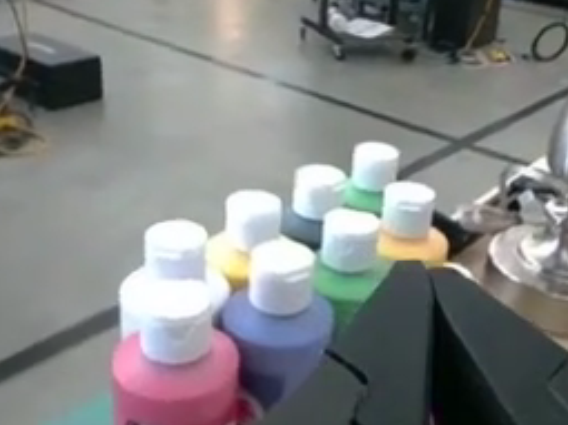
Input: Tell me which of point <123, 270> and point <123, 386> is more distant from the lens. Format: JSON
Output: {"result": "point <123, 270>"}
Input: closest to cam between point <121, 270> and point <108, 21>? Format: JSON
Output: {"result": "point <121, 270>"}
Input: How far off is point <27, 232> from whoever took this picture in m? Format: JSON
Output: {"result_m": 2.40}
Input: Say whether point <7, 165> is located less than 4 m from the camera that shot this. Format: JSON
Output: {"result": true}
Input: Can you estimate how far point <108, 21> is from point <123, 386> in m? Format: JSON
Output: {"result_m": 4.83}
Input: Could you estimate how far point <337, 136> is from the camera in m? Format: JSON
Output: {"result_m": 3.26}
